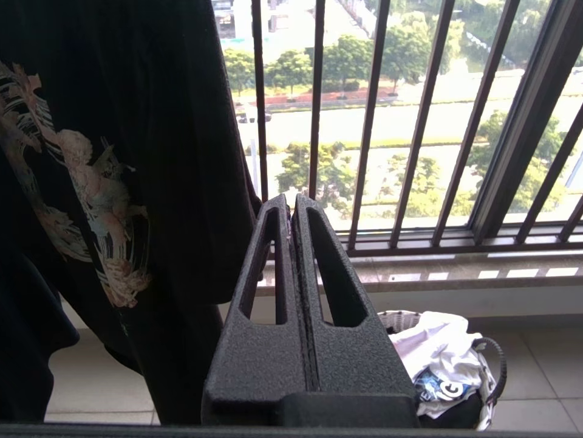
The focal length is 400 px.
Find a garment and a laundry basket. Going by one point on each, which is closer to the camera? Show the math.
Garment: at (433, 345), depth ≈ 91.5 cm
Laundry basket: at (398, 320), depth ≈ 101.0 cm
Depths: 91.5 < 101.0
Answer: garment
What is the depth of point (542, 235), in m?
1.184
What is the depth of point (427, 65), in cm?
85.9
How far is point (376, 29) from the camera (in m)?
0.805
